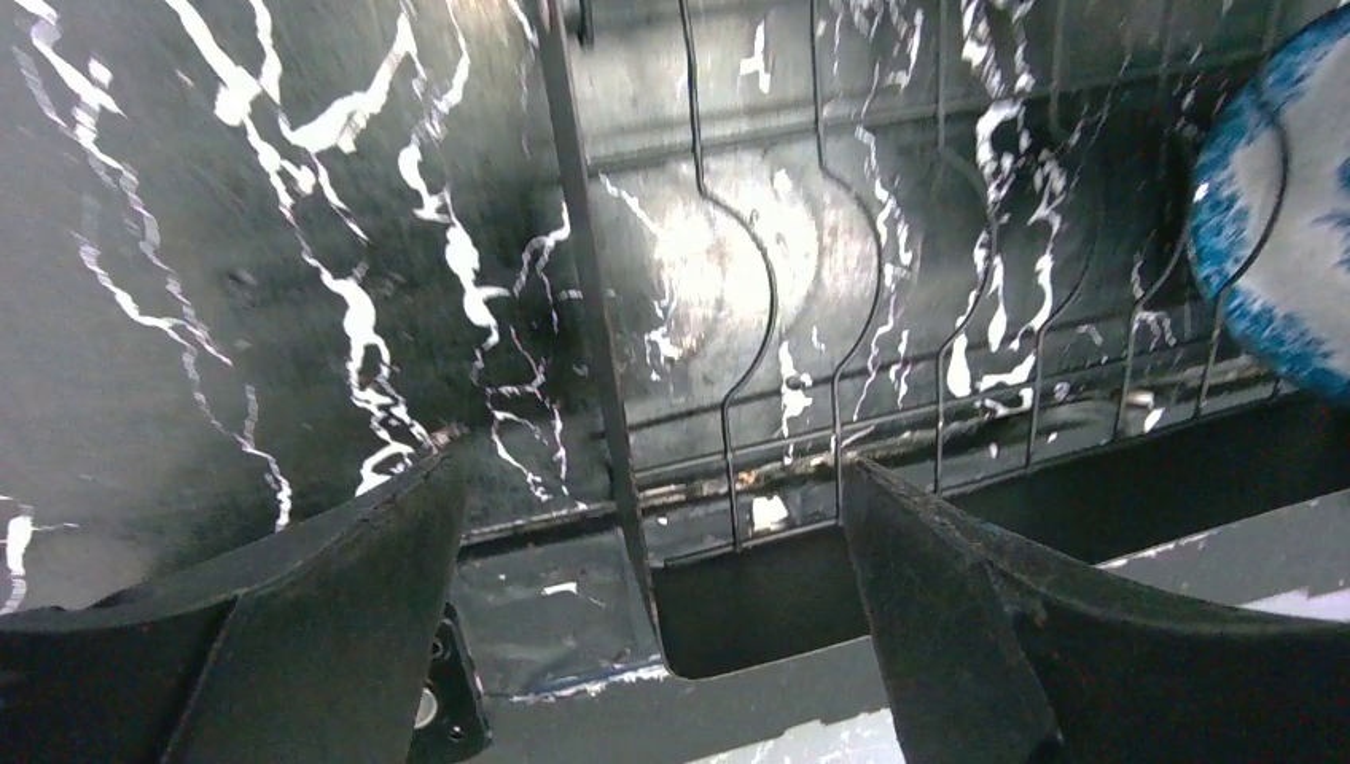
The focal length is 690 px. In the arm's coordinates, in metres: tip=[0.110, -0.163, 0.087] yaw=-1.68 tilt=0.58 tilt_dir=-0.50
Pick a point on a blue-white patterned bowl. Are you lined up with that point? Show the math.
Blue-white patterned bowl: at (1287, 301)
Where the gripper would land: (598, 367)
Gap right in the picture ~ 0.219 m
Gap up in the picture ~ 0.019 m
Picture right, in the arm's axes = (cos(yaw), sin(yaw)) = (cos(-1.68), sin(-1.68)) = (-0.109, -0.994)
Picture up, in the arm's axes = (-sin(yaw), cos(yaw)) = (0.994, -0.109)
Move = gap right * picture right + gap up * picture up = 0.219 * (-0.109, -0.994) + 0.019 * (0.994, -0.109) = (-0.005, -0.220) m
New position = tip + move = (0.110, -0.163) + (-0.005, -0.220) = (0.105, -0.383) m
Distance to move = sqrt((-0.005)**2 + (-0.220)**2) = 0.220 m
Lined up (within 0.02 m)? 0.220 >= 0.02, so no
